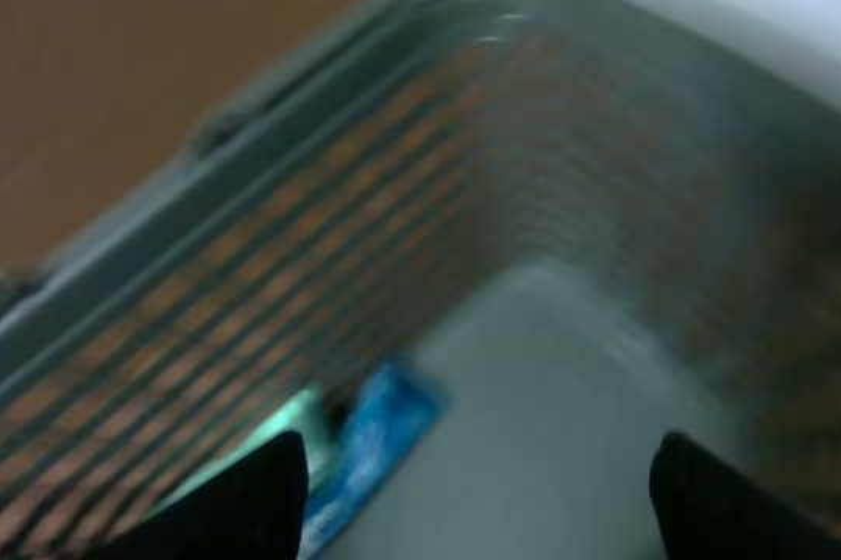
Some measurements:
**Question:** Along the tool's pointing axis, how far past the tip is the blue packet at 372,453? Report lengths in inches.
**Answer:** 8.0 in.

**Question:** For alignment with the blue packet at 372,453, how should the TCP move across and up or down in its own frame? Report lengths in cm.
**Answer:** 7.5 cm left and 20.2 cm down.

